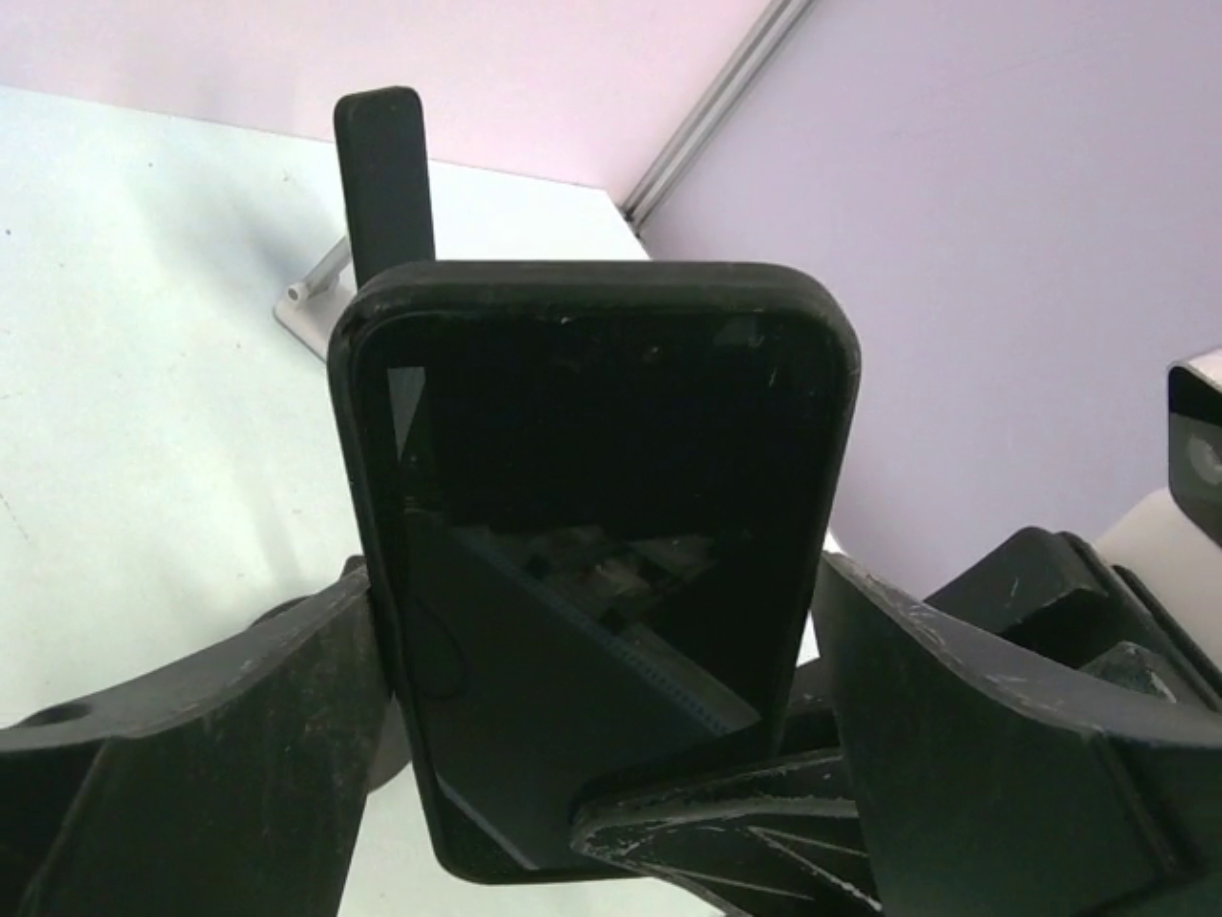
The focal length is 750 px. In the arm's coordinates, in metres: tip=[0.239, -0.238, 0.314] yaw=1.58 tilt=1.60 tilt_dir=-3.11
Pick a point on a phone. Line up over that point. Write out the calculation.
Phone: at (592, 449)
Spot straight below the gripper: (246, 875)
Error right in the picture: about -0.025 m (as if seen from straight overhead; perspective puts the point's pixel right of the landing spot)
Error up in the picture: about -0.012 m (as if seen from straight overhead; perspective puts the point's pixel above the landing spot)
Picture right, in the arm's axes = (cos(yaw), sin(yaw)) = (cos(1.58), sin(1.58)) = (-0.009, 1.000)
Picture up, in the arm's axes = (-sin(yaw), cos(yaw)) = (-1.000, -0.009)
Move = error right * picture right + error up * picture up = -0.025 * (-0.009, 1.000) + (-0.012) * (-1.000, -0.009) = (0.012, -0.025) m
New position = tip + move = (0.239, -0.238) + (0.012, -0.025) = (0.251, -0.263) m
Distance to move = sqrt(0.012^2 + (-0.025)^2) = 0.028 m
Lined up before moving (within 0.02 m)? 0.028 >= 0.02, so no
